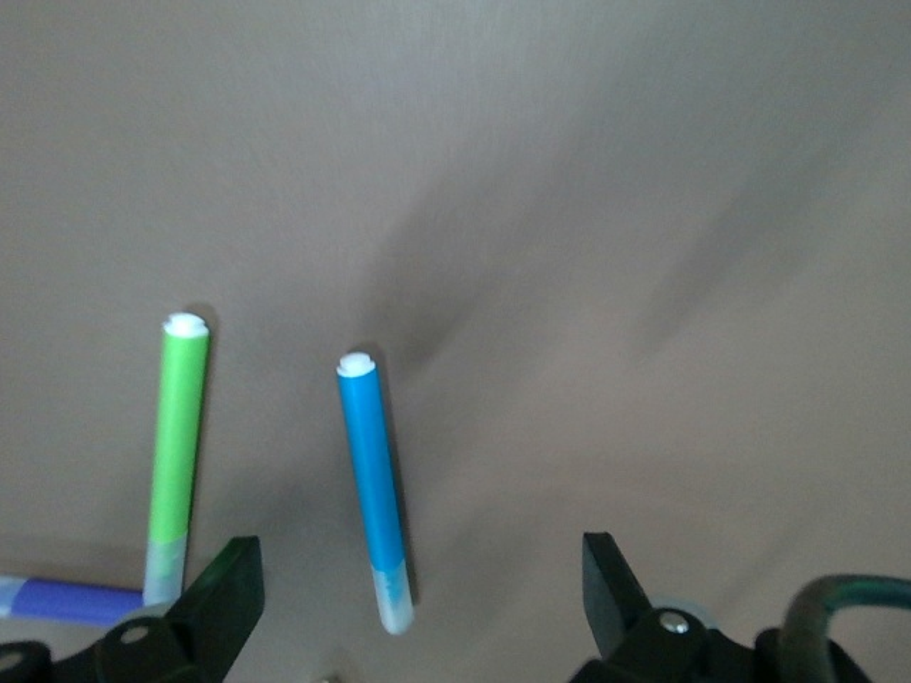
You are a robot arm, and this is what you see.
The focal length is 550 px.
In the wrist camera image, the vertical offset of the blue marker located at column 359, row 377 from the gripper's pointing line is 4 centimetres up.
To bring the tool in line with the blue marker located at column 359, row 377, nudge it left.
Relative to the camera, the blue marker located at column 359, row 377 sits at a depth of 20 centimetres.
